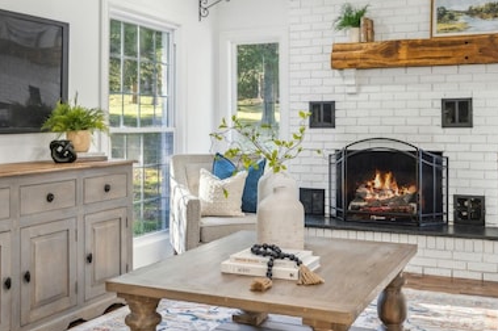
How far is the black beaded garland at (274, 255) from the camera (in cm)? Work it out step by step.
Opposite edges: (250, 249), (302, 264)
Real size ≈ 23.0 cm
Size in the image = sqrt((302 - 250)^2 + (264 - 249)^2) = 54 px
Focal length ≈ 590 px
Depth = focal length * real size / size in the image = 590 * 23.0 / 54 = 251.3 cm
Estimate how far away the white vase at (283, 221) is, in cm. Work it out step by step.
Opposite edges: (283, 185), (283, 250)
Real size ≈ 30.1 cm
Size in the image = 250 - 185 = 65 px
Depth = focal length * real size / size in the image = 590 * 30.1 / 65 = 273.2 cm
